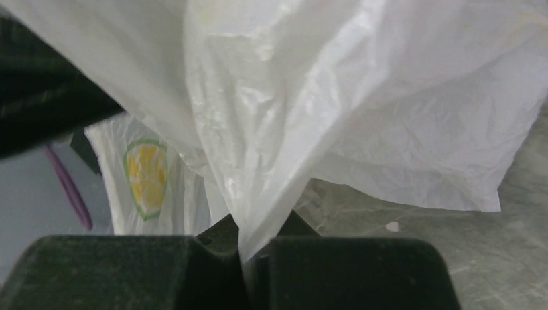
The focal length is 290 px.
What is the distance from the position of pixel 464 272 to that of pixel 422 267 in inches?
9.20

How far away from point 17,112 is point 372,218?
229 mm

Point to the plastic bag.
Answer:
[366, 93]

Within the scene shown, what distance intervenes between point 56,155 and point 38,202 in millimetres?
103

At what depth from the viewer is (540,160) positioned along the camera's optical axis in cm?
18.5

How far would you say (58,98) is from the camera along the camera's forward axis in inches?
3.90

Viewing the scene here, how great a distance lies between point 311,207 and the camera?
26.1 centimetres

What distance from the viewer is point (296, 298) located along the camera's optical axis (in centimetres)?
2.9

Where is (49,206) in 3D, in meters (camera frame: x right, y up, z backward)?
(-0.352, -0.081, -0.459)

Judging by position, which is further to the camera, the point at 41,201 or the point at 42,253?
the point at 41,201

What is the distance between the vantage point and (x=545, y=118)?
0.595 feet

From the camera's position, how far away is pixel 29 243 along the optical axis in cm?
49.9

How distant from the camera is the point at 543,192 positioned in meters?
0.186

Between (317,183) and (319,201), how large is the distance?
16 mm

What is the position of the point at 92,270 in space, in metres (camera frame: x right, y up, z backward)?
(-0.019, -0.012, -0.031)

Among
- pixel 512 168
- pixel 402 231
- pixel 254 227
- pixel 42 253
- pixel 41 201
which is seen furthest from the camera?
pixel 41 201

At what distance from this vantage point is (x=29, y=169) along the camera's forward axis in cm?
47.5
